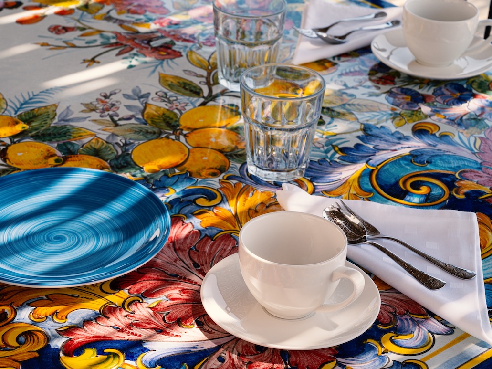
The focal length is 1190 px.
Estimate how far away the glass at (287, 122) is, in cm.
118.9
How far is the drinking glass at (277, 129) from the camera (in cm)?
118.9
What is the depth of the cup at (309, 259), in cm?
97.5
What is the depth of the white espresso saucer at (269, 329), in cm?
99.7
